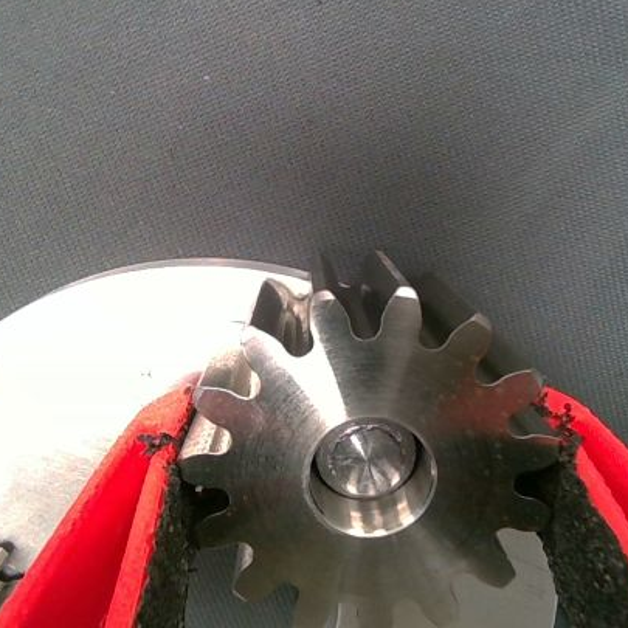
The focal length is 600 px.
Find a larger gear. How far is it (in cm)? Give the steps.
Location: (337, 376)
Endpoints: (212, 365), (498, 541)
Apparent span = √((498 − 212)² + (541 − 365)²) = 336 px
Physical span ≈ 4.4 cm
Depth = focal length × physical span / apparent span = 600 × 4.4 / 336 = 7.9 cm
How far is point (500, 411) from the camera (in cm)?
7.4
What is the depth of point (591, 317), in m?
0.115
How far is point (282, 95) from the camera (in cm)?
10.7
